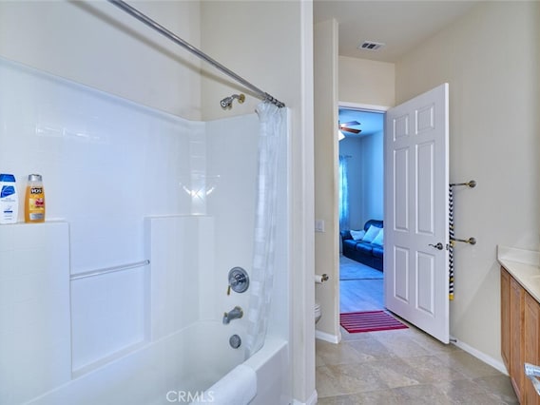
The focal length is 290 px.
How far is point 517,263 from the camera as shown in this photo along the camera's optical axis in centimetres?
215

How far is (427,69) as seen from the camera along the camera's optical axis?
3000mm

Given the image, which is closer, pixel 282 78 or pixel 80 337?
pixel 80 337

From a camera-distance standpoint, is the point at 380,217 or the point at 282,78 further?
the point at 380,217

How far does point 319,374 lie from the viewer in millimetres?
2202

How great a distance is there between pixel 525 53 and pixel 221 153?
229cm

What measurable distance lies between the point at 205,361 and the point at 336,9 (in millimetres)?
2946

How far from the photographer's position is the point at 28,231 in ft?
3.93

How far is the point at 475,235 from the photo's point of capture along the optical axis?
2519 mm

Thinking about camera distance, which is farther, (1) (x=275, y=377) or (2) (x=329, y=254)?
(2) (x=329, y=254)

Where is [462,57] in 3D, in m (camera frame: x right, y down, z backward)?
(1.70, -1.29, -2.63)

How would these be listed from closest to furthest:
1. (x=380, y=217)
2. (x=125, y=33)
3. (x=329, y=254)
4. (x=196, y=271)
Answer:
1. (x=125, y=33)
2. (x=196, y=271)
3. (x=329, y=254)
4. (x=380, y=217)

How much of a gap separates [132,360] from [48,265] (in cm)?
69

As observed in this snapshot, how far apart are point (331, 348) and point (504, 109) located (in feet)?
7.81

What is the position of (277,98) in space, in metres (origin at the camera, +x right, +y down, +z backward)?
(0.04, -0.66, -1.86)

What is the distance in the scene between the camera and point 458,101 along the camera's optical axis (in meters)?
2.67

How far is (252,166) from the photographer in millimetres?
1934

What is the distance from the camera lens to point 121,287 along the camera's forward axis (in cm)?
162

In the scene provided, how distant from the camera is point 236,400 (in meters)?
1.21

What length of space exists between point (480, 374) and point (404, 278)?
1.01 metres

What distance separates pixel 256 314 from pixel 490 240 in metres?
2.01

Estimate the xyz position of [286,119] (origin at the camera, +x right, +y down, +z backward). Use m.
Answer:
(0.10, -0.51, -1.79)

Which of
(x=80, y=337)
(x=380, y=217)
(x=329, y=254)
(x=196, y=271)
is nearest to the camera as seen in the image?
(x=80, y=337)
